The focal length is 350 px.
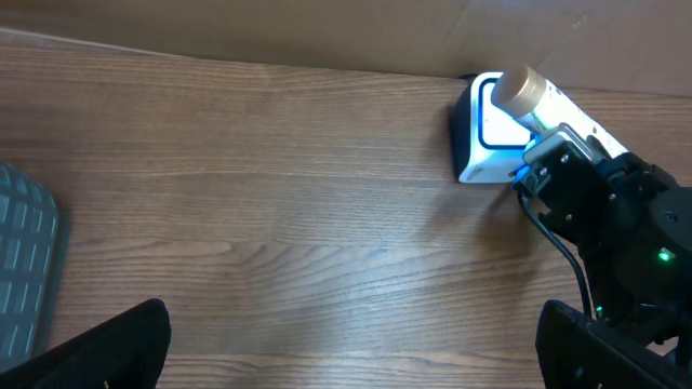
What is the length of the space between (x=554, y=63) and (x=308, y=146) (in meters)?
0.362

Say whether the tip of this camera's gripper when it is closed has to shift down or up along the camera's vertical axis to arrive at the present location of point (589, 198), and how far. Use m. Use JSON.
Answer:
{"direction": "up", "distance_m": 0.032}

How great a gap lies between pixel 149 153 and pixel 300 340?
0.295 m

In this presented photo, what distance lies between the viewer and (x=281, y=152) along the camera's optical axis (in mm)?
458

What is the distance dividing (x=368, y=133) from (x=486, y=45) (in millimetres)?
193

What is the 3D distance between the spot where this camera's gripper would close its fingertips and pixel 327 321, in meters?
0.330

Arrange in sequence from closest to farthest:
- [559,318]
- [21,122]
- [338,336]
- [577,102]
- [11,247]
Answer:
[559,318] < [11,247] < [338,336] < [21,122] < [577,102]

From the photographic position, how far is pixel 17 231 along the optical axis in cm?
31.4

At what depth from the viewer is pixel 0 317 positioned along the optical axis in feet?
0.966

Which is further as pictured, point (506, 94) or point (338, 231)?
point (338, 231)

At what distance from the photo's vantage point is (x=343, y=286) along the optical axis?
418mm

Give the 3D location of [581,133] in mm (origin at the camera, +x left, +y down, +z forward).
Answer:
(-204, -55, 305)

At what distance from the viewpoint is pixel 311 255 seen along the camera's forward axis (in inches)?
16.72

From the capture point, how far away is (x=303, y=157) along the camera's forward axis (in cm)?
45.9

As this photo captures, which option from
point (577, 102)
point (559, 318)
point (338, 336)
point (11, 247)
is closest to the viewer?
point (559, 318)

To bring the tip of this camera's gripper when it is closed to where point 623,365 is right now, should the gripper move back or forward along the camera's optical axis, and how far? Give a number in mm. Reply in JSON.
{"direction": "back", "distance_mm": 32}

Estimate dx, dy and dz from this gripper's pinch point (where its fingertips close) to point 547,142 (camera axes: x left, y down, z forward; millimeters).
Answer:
(-169, -79, 200)

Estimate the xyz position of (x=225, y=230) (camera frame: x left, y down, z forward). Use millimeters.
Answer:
(148, 42, 422)

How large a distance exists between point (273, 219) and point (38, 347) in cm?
26.5

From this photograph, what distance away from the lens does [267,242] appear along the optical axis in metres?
0.423

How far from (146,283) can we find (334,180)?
0.250 m

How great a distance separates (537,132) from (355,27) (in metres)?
0.257

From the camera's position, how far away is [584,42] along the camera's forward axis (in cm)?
45.0

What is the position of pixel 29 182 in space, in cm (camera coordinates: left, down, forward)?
(31.5, -1.4, 34.3)

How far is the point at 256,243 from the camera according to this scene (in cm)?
42.2

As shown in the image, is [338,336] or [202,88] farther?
[202,88]

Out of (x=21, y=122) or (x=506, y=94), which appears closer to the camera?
(x=506, y=94)
